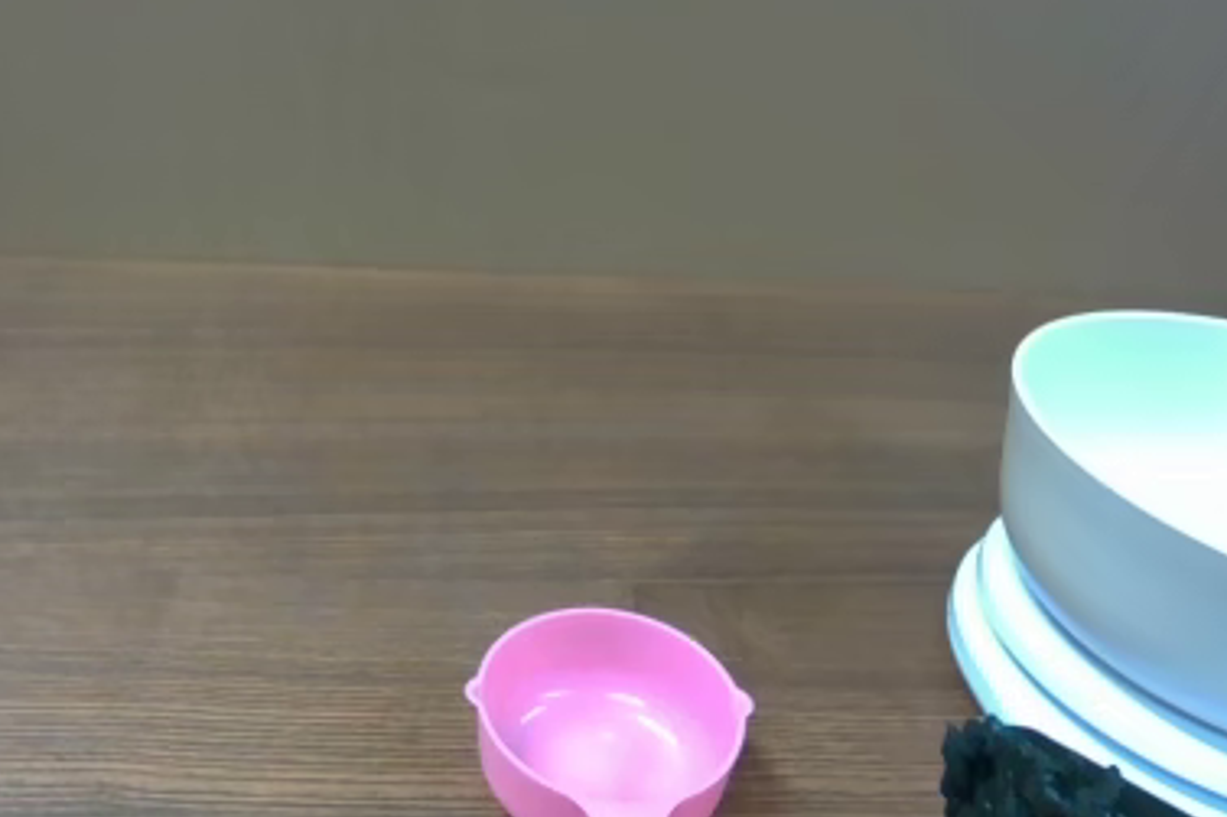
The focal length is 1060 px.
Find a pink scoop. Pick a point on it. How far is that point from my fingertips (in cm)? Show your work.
Where the fingertips would meet: at (474, 768), depth ≈ 9.5 cm
Pink scoop: at (606, 701), depth ≈ 31.8 cm
Forward = object depth − fingertip depth = 31.8 − 9.5 = 22.3 cm
Right of the fingertips ≈ 3.8 cm
Down from the fingertips ≈ 5.9 cm
Straight-line distance = √(forward² + right² + down²) = √(22.3² + 3.8² + 5.9²) = 23.4 cm
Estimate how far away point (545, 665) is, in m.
0.317
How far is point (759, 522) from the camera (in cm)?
41.9
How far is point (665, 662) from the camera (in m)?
0.315
